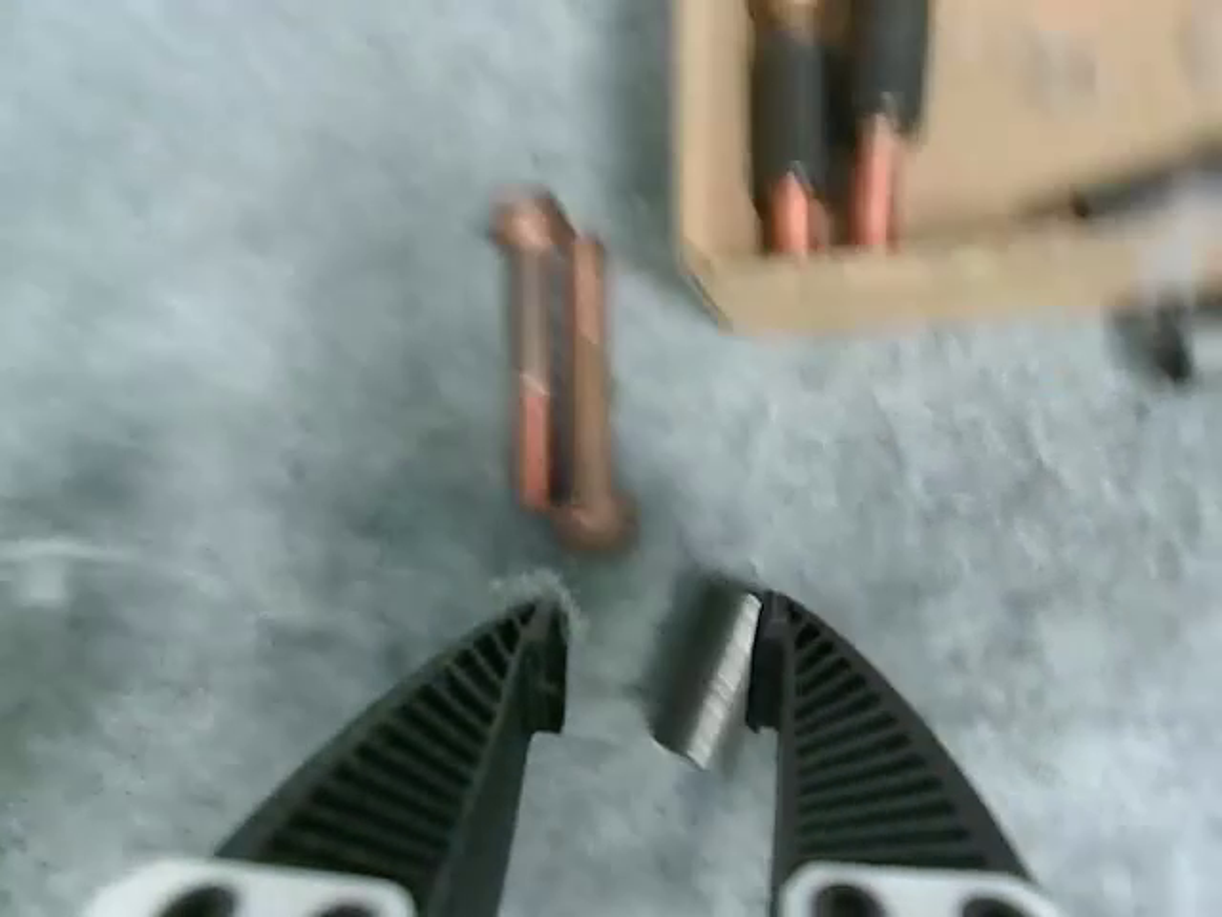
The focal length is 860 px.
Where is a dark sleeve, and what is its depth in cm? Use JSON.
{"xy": [707, 667], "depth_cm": 17.0}
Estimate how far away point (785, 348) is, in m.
0.186
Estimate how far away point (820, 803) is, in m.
0.088
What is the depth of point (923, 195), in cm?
18.2
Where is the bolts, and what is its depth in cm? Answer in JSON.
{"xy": [554, 384], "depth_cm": 19.7}
